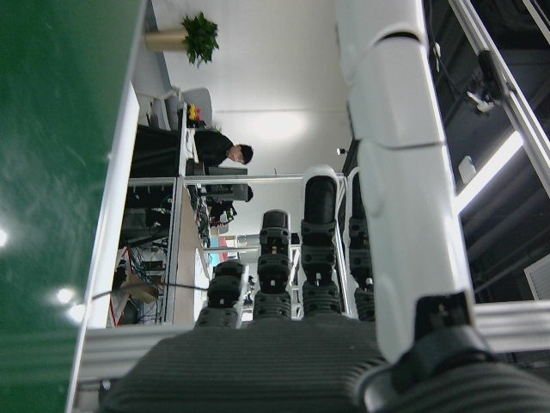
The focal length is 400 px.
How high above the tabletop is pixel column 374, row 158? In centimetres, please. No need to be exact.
It's 20 cm up.
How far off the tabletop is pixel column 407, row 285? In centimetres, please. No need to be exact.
It's 20 cm up.
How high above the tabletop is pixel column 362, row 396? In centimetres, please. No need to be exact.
It's 19 cm up.
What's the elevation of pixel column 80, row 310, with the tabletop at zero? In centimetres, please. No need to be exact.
Its height is 0 cm.
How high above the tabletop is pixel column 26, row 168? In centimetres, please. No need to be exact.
It's 0 cm up.
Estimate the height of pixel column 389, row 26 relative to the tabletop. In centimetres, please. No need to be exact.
Its height is 22 cm.
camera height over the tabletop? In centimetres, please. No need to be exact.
It's 16 cm up.
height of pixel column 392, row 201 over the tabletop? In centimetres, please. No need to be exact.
It's 20 cm up.
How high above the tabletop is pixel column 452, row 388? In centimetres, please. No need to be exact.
Its height is 20 cm.
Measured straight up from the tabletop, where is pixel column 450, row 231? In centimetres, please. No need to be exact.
It's 21 cm up.
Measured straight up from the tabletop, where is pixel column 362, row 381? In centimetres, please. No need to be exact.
Its height is 19 cm.
